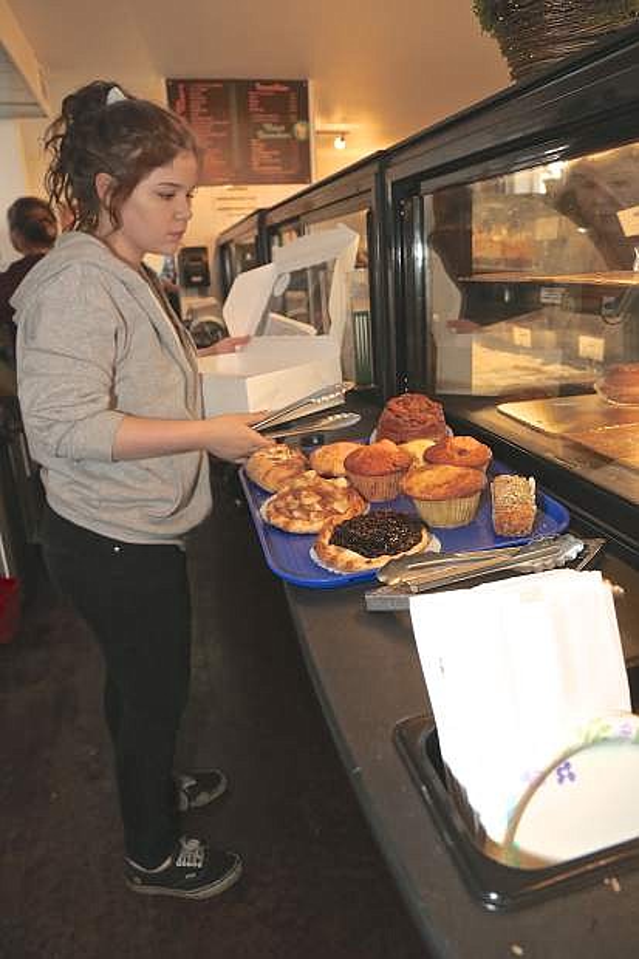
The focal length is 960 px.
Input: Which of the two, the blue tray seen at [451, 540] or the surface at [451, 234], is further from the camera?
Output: The surface at [451, 234]
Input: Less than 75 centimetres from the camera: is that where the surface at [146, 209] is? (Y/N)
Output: N
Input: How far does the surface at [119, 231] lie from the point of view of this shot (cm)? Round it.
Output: 113 centimetres
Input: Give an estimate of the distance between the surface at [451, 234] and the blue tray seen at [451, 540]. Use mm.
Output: 513 millimetres
